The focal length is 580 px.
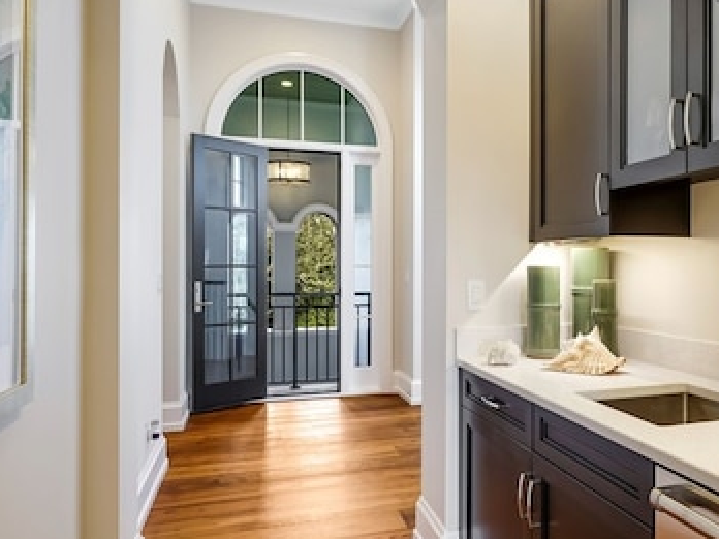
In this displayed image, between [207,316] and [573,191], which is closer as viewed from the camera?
[573,191]

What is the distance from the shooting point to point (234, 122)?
17.3 feet

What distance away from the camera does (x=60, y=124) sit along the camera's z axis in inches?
70.8

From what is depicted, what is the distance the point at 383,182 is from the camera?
535 cm

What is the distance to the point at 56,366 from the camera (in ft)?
5.91

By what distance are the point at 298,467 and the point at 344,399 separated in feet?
5.43

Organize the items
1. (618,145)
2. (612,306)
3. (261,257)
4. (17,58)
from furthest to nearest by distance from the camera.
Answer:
(261,257), (612,306), (618,145), (17,58)

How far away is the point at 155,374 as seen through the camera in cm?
366

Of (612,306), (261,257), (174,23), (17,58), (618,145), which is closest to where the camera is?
(17,58)

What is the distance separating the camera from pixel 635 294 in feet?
6.96

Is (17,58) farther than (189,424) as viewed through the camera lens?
No

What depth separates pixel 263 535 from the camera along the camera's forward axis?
8.95 feet

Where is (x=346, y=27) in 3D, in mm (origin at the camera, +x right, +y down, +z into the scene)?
(-84, -2189, 5265)

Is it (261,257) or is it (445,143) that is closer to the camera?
(445,143)

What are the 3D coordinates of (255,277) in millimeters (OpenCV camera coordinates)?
(-867, 69, 5233)

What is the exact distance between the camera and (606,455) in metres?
1.27

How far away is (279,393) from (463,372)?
12.7ft

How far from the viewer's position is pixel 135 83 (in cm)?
243

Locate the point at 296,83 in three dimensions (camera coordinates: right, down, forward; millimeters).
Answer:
(-528, -1686, 5340)

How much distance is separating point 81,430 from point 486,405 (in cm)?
134

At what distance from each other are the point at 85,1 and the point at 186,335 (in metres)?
3.10

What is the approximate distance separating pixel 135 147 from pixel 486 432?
1.74 meters

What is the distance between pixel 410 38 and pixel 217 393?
3467 millimetres
